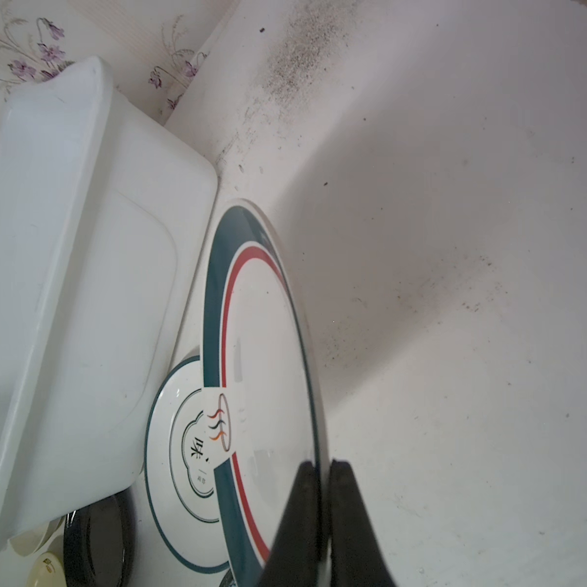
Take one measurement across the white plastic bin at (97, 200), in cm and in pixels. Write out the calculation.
Physical span ≈ 36.4 cm
Opposite edges: (3, 546), (124, 97)
Span in pixels = √((124 − 3)² + (546 − 97)²) = 465 px
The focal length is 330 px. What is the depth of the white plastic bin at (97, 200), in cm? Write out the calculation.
Depth = focal length × physical span / span in pixels = 330 × 36.4 / 465 = 25.8 cm
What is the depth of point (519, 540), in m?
0.190
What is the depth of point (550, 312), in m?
0.198
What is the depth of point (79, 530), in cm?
42.7
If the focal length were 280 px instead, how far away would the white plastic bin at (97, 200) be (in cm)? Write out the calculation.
Depth = focal length × physical span / span in pixels = 280 × 36.4 / 465 = 21.9 cm
